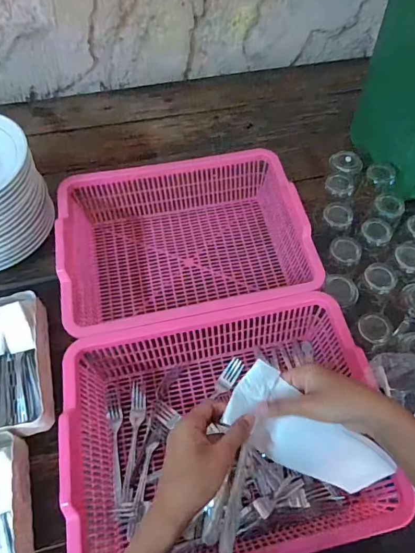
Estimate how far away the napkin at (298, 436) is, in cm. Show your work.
Opposite edges: (235, 386), (369, 487)
Physical size ≈ 17.7 cm
Apparent size = √((369 - 235)² + (487 - 386)²) = 168 px
Focal length ≈ 410 px
Distance = focal length × physical size / apparent size = 410 × 17.7 / 168 = 43.2 cm
